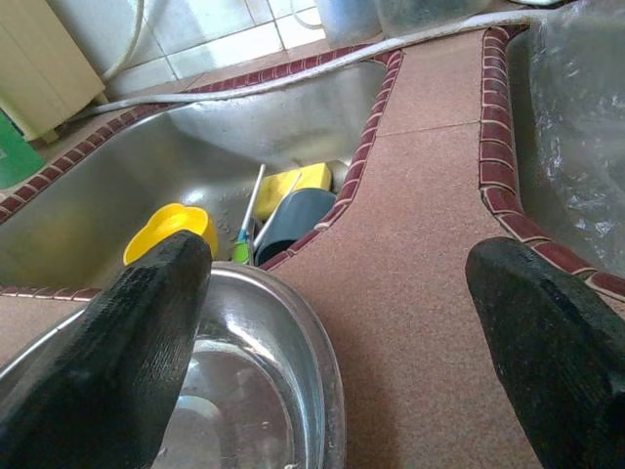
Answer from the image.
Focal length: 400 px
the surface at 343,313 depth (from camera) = 15.3 cm
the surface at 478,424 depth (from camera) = 10.7 cm
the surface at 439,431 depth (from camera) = 10.9 cm
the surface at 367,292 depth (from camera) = 15.6 cm
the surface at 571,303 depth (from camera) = 6.6 cm
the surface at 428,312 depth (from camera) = 14.0 cm
